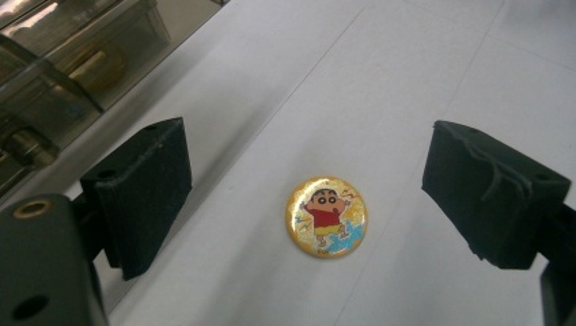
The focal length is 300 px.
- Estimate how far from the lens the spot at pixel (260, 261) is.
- The spot at pixel (260, 261) sits about 15.1 centimeters away.
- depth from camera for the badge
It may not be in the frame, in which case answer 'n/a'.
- Maybe 15.6 centimeters.
